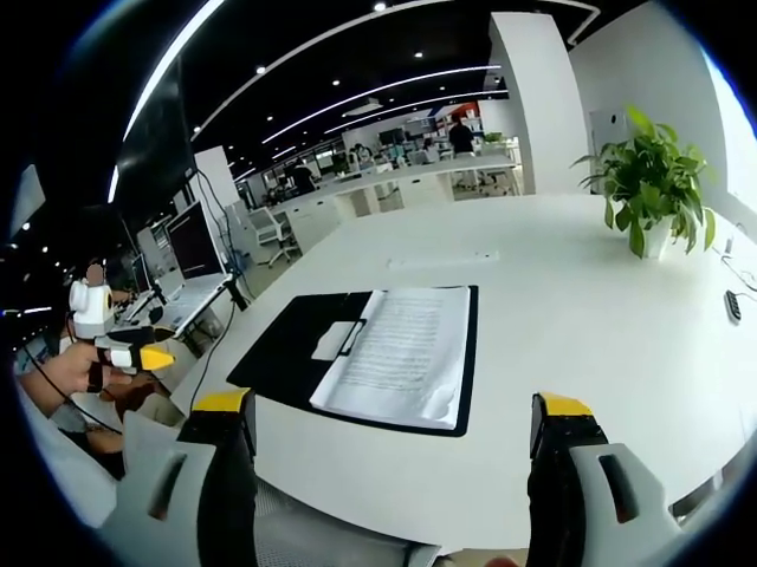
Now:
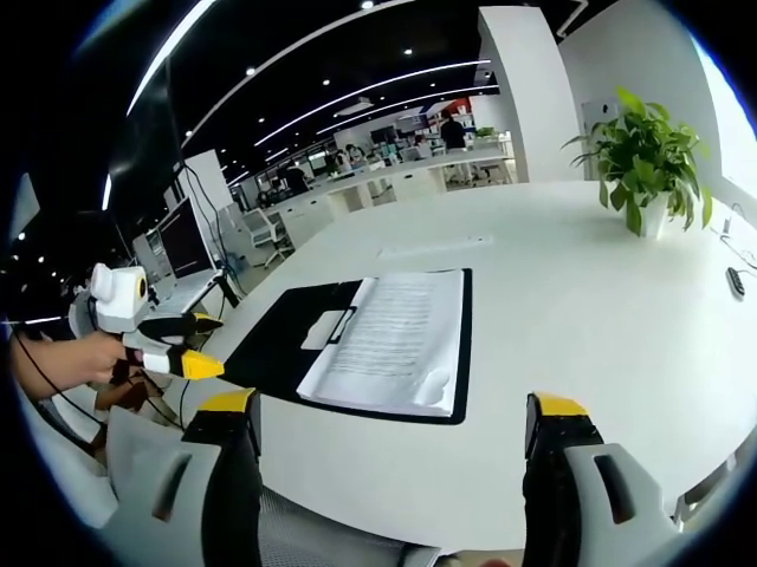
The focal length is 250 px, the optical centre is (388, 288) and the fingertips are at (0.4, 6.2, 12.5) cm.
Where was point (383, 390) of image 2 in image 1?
[393, 403]
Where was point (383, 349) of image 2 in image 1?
[393, 363]
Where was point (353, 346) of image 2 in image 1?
[363, 360]
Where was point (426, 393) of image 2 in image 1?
[432, 408]
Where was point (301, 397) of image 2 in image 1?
[313, 406]
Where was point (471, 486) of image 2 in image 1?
[473, 491]
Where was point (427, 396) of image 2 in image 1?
[434, 411]
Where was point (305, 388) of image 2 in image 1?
[318, 398]
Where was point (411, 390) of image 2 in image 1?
[419, 405]
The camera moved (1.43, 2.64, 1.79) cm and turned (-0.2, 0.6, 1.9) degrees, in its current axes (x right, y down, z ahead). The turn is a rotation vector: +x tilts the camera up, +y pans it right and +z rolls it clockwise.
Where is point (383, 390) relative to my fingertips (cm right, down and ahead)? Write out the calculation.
Same point in image 1: (393, 403)
Lens distortion: too large to triangulate
Depth ≈ 28.8 cm
Right of the camera ≈ -0.6 cm
Down from the camera ≈ 12.4 cm
From the fingertips = (right, down, depth) - fingertips = (-0.6, 12.4, 28.8) - (0.4, 6.2, 12.5) = (-1.0, 6.2, 16.3) cm
Is that point where the fingertips would close? no
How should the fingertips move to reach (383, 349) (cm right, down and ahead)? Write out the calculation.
Same point in image 1: (393, 363)
Lens distortion: too large to triangulate
Depth ≈ 35.3 cm
Right of the camera = (x - centre x) * depth / focal length = (383 - 388) * 35.3 / 250 = -0.7 cm
Down from the camera = (y - centre y) * depth / focal length = (349 - 288) * 35.3 / 250 = 8.6 cm
From the fingertips = (right, down, depth) - fingertips = (-0.7, 8.6, 35.3) - (0.4, 6.2, 12.5) = (-1.1, 2.4, 22.8) cm
Is that point where the fingertips would close? no
